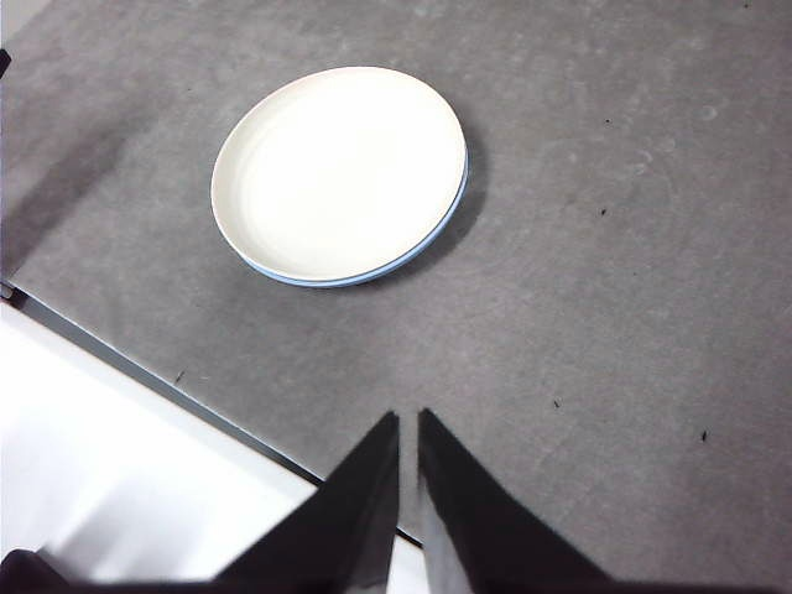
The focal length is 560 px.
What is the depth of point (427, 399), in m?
0.361
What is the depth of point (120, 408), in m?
0.410
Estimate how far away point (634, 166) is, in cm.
41.3
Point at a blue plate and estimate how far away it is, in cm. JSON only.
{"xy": [415, 251], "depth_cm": 39.6}
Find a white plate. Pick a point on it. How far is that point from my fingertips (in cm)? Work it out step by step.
Where the fingertips would meet: at (410, 429), depth ≈ 12.3 cm
White plate: at (337, 173), depth ≈ 46.1 cm
Ahead = object depth - fingertip depth = 46.1 - 12.3 = 33.8 cm
Right of the fingertips ≈ -5.8 cm
Down from the fingertips ≈ -13.0 cm
Straight-line distance = sqrt(ahead^2 + right^2 + down^2) = sqrt(33.8^2 + (-5.8)^2 + (-13.0)^2) = 36.7 cm
